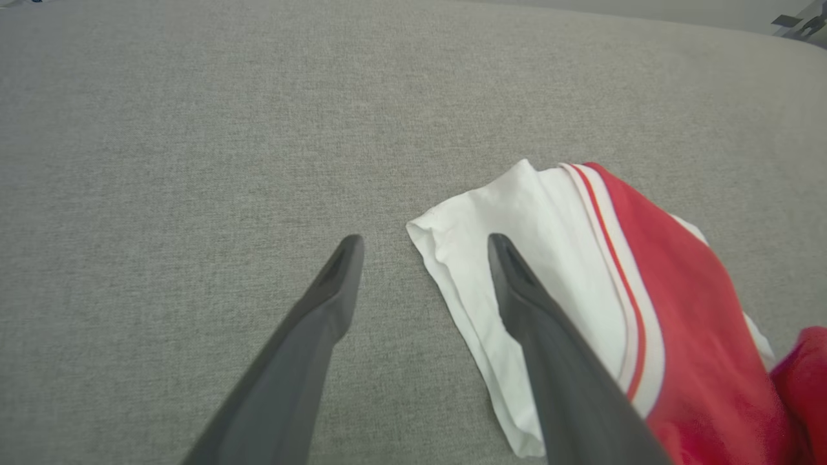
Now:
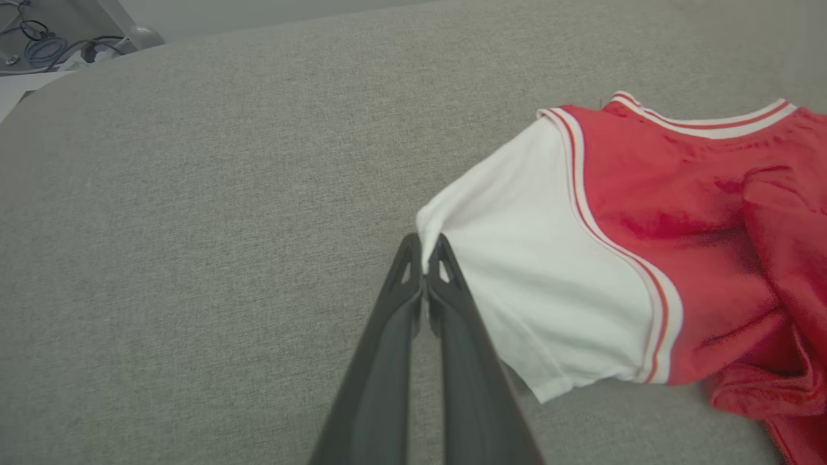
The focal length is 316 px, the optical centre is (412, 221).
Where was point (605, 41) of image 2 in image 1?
[610, 75]
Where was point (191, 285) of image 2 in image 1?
[86, 311]
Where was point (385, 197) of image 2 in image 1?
[349, 224]
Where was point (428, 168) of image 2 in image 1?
[404, 195]
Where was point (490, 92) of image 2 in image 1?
[484, 114]
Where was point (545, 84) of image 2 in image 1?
[544, 113]
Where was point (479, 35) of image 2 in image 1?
[478, 46]
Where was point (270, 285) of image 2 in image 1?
[189, 323]
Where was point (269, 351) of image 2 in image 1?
[177, 409]
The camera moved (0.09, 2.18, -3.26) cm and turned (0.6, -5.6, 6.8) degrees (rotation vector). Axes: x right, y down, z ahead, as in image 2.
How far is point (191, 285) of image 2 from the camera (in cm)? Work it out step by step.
Match in image 1: (86, 311)
Lens distortion: too large to triangulate
Depth by eye: about 18.4 cm
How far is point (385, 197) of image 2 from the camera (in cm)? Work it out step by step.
Match in image 1: (349, 224)
Lens distortion: small
Corrected for the turn = (349, 224) rotated by (-0.6, 5.6, -6.8) degrees = (381, 233)
Disparity in y = 233 - 197 = 36 px
Pixels from centre = 233 - 221 = 12 px
Depth = (focal length * move down - pixels from centre * move ahead) / disparity = (316 * 2.18 - 12 * (-3.26)) / 36 = (688.88 - (-39.12)) / 36 = 728 / 36 = 20.2 cm
